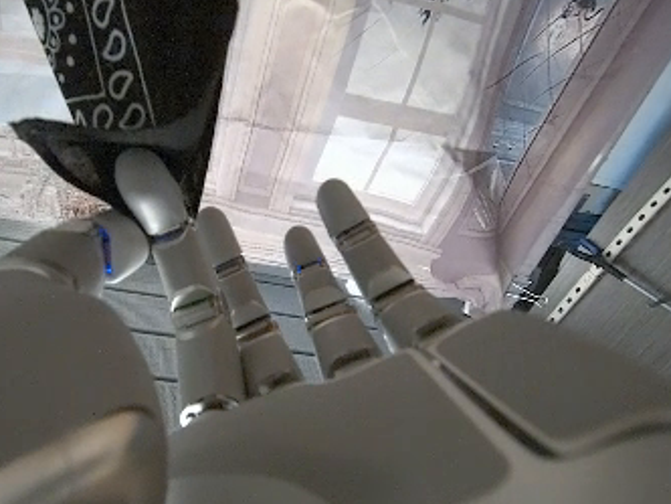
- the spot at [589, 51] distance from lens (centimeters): 81.4
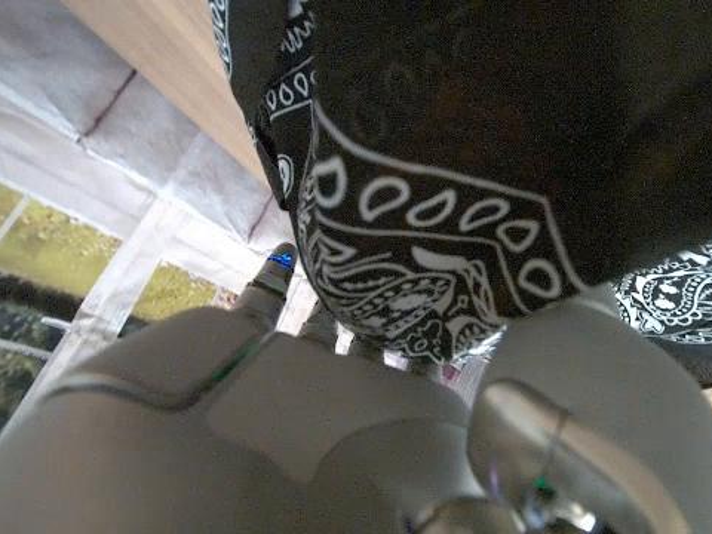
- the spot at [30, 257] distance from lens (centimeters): 37.4
